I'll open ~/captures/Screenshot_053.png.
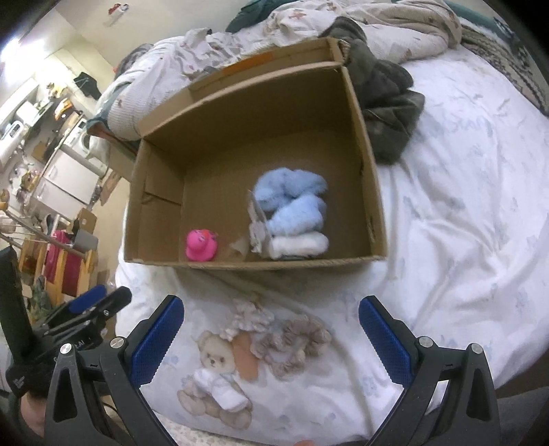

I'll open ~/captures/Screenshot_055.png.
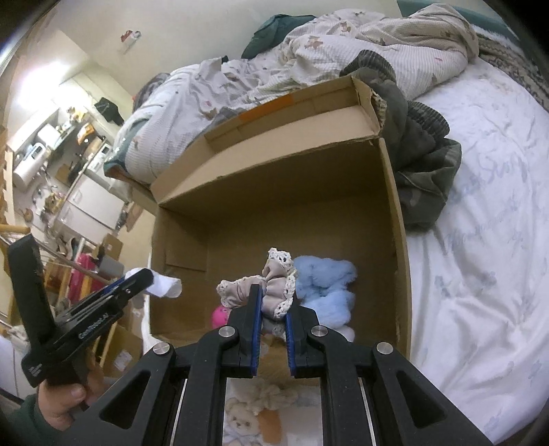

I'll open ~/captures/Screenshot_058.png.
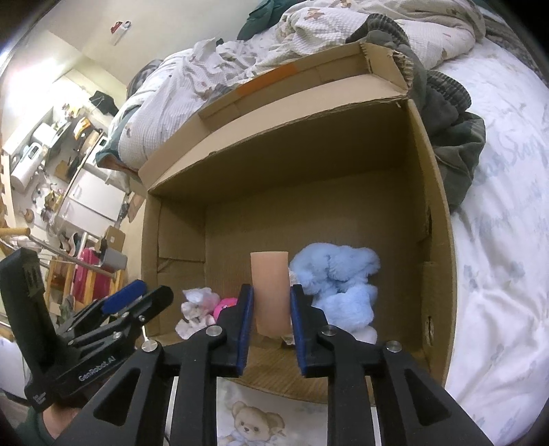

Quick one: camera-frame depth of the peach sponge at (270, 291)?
I'd say 11.5 cm.
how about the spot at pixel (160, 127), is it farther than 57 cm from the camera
No.
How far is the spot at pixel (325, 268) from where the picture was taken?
That's 16.6 cm.
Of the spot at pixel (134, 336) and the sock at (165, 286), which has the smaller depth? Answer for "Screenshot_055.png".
That would be the sock at (165, 286).
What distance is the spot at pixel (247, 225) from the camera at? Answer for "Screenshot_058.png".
26.7 cm from the camera.
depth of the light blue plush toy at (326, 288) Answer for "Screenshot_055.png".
Roughly 20.2 cm from the viewpoint.
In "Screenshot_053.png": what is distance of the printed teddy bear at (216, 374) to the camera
Roughly 20.4 cm from the viewpoint.
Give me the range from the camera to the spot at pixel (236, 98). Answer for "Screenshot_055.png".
60.8 cm from the camera.
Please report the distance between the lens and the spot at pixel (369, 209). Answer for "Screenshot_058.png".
It's roughly 19.1 cm from the lens.
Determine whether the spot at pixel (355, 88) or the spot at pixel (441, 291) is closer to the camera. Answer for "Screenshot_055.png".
The nearer one is the spot at pixel (441, 291).
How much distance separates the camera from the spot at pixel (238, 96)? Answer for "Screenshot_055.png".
Maybe 62.0 cm.
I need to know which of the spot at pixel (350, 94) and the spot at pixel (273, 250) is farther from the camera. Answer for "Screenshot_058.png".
the spot at pixel (273, 250)
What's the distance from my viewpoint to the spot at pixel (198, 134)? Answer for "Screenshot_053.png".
Looks like 26.0 cm.
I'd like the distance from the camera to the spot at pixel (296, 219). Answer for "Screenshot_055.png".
Roughly 27.1 cm from the viewpoint.
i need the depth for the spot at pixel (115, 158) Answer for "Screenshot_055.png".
Depth: 44.8 cm.
